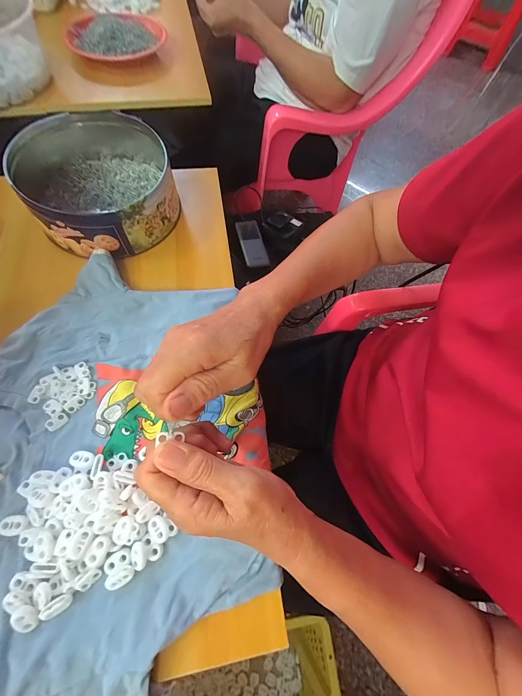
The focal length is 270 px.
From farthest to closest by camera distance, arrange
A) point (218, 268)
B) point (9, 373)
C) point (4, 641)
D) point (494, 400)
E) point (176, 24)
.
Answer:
point (176, 24) > point (218, 268) > point (9, 373) > point (4, 641) > point (494, 400)

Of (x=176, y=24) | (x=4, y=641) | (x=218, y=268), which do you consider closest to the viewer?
(x=4, y=641)

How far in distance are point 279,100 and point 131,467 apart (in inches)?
33.67

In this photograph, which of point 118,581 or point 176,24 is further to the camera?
point 176,24

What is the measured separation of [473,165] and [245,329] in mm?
218

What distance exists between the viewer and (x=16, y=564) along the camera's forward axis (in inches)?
9.20

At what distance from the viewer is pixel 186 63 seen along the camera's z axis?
58.0cm

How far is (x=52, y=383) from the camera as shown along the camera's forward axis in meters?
0.290

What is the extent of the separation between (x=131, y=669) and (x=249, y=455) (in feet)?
0.566

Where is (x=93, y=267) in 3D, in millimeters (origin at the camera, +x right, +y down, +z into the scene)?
(-208, -100, 340)

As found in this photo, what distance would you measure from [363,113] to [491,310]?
64.0 centimetres

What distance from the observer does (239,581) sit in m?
0.238

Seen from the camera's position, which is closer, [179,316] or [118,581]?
[118,581]

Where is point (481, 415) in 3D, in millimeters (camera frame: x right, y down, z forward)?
(160, 49, 199)

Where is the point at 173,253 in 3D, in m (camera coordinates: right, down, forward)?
(-0.123, -0.133, 0.382)

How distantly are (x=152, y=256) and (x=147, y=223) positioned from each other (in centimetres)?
4.4

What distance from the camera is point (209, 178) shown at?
432mm

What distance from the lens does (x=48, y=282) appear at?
355 mm

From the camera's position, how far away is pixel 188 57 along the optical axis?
0.577m

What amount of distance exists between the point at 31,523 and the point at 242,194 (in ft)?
2.637

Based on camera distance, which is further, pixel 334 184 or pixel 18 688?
pixel 334 184

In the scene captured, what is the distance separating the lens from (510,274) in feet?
0.618

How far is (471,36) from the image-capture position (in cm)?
156.6
